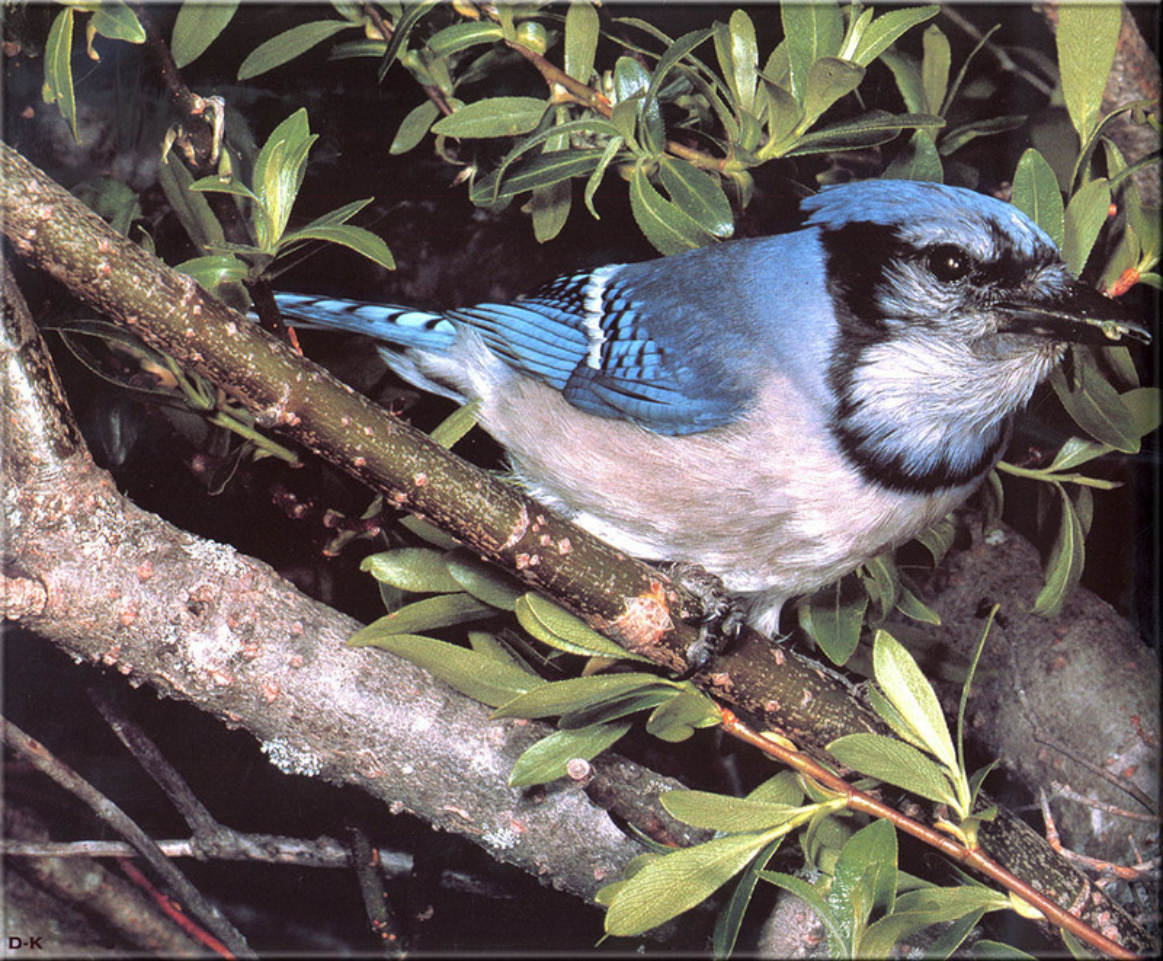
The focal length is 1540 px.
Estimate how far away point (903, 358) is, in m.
0.38
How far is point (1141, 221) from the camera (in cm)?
38.6
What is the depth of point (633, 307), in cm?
42.1
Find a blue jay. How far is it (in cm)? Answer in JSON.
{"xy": [765, 377], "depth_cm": 39.2}
